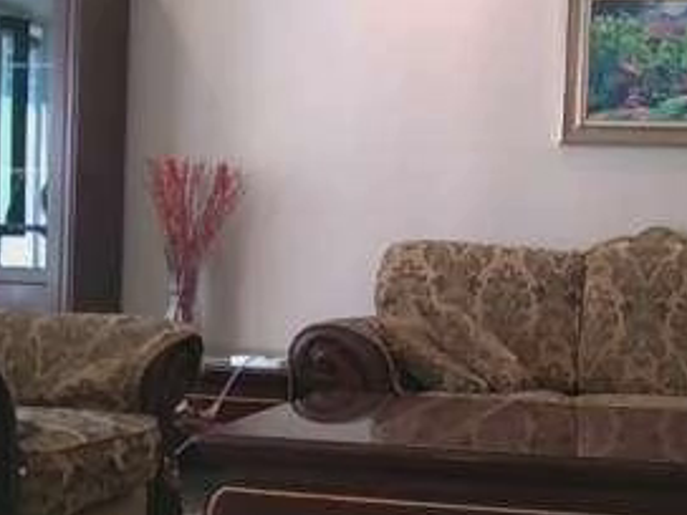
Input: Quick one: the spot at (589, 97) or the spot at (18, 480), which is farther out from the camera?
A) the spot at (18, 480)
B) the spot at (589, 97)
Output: B
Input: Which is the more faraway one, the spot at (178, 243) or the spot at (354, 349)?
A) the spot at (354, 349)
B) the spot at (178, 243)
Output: B
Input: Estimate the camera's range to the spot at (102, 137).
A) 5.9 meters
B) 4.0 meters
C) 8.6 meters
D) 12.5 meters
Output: B
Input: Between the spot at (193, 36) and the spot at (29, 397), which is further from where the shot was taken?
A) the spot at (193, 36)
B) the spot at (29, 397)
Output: A
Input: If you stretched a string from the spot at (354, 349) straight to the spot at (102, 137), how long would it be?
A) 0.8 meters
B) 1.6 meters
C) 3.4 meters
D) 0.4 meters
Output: B
